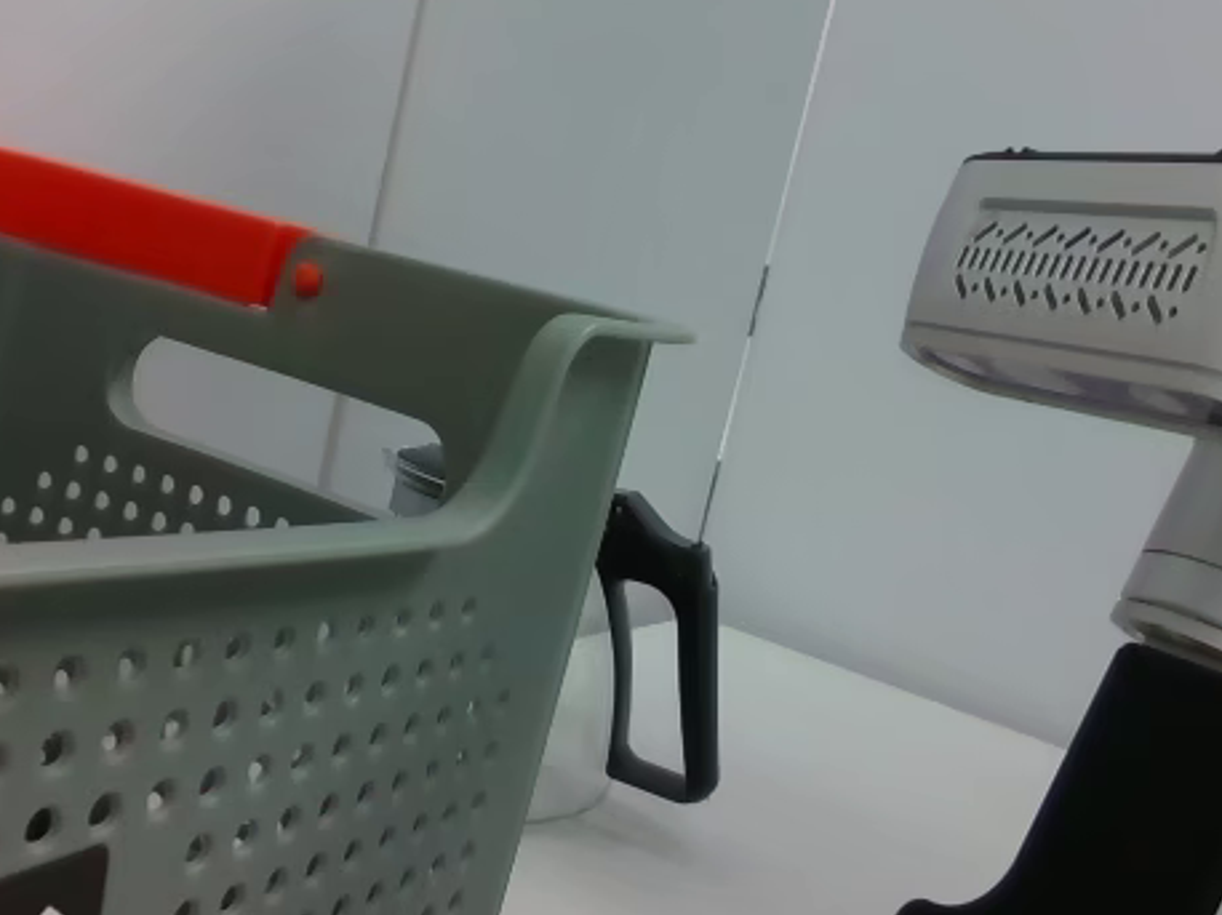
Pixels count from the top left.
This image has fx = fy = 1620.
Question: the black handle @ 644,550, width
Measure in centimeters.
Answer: About 3.8 centimeters across.

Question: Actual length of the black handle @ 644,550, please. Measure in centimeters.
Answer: Approximately 10.1 centimeters.

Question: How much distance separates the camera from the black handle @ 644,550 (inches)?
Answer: The depth is 22.2 inches.

